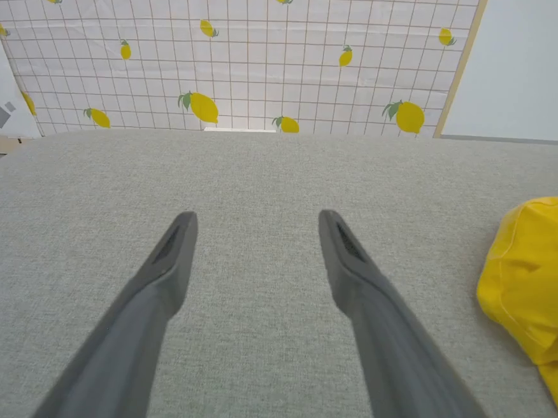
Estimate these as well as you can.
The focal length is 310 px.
In terms of depth, which comes first from the camera: pixel [134, 160] or pixel [43, 308]? pixel [43, 308]
Tell me the distance from the viewpoint to the lemon-print grid screen seen at [234, 51]. Use inches. No need to be exact. (Use 'n/a' if it's out of view.) 31
Where along the depth axis is pixel [361, 174], counting from the camera (inches)? No need to be exact. 13
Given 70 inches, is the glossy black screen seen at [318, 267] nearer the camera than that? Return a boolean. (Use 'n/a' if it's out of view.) n/a
